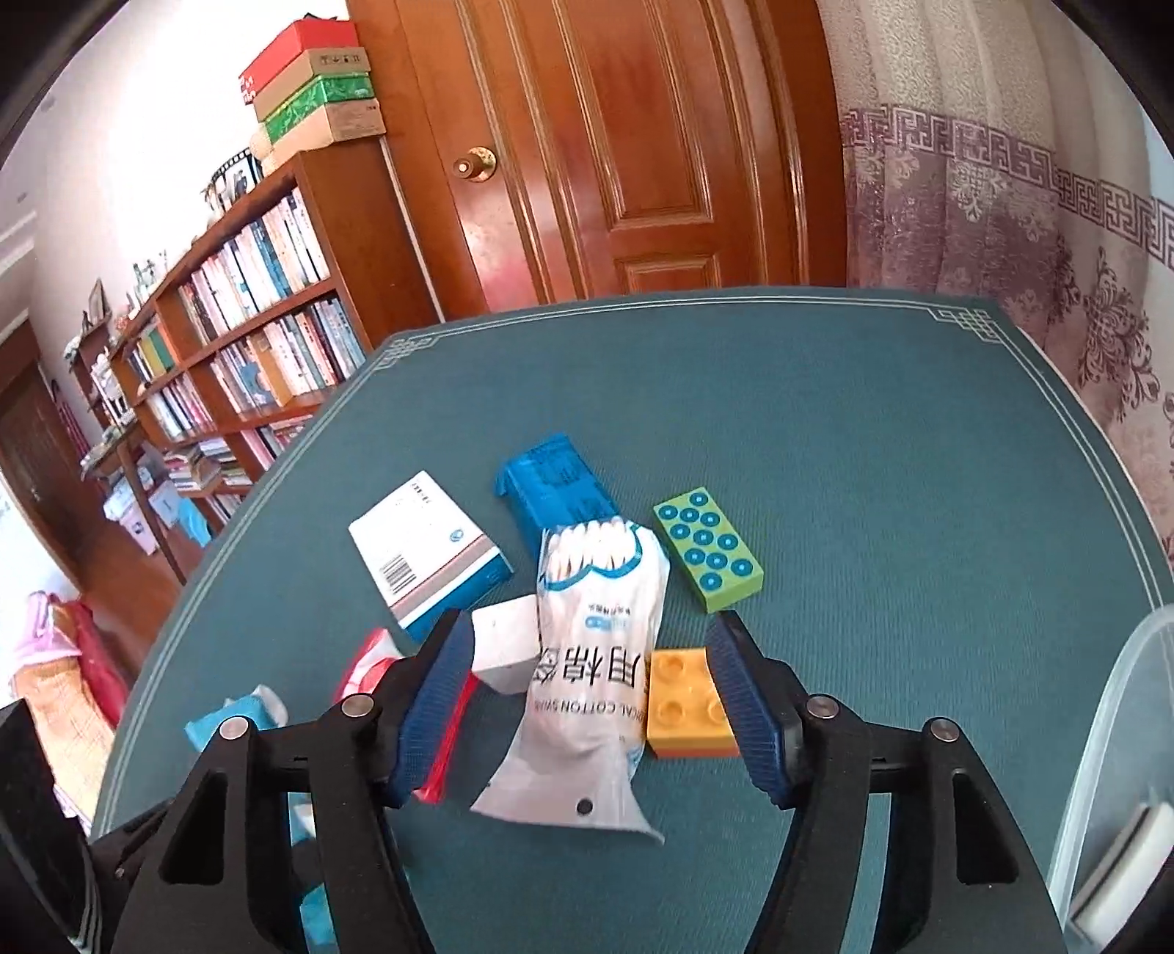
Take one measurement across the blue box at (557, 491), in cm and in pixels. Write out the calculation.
Real size ~ 4.8 cm
Endpoints: (514, 516), (592, 471)
Apparent size = sqrt((592 - 514)**2 + (516 - 471)**2) = 90 px
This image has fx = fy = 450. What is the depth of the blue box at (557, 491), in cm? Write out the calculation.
Distance = focal length * real size / apparent size = 450 * 4.8 / 90 = 24.0 cm
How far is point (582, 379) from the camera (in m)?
0.352
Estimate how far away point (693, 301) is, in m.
0.413
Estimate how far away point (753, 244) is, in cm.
67.9
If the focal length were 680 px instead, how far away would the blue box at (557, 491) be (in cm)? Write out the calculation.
Distance = focal length * real size / apparent size = 680 * 4.8 / 90 = 36.3 cm
